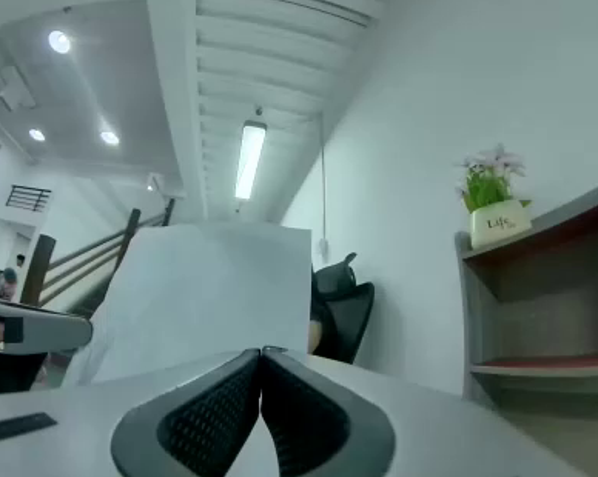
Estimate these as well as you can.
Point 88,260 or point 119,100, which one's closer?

point 119,100

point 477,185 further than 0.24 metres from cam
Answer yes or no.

Yes

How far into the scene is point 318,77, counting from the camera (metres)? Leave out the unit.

1.69

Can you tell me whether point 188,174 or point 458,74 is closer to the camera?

point 458,74

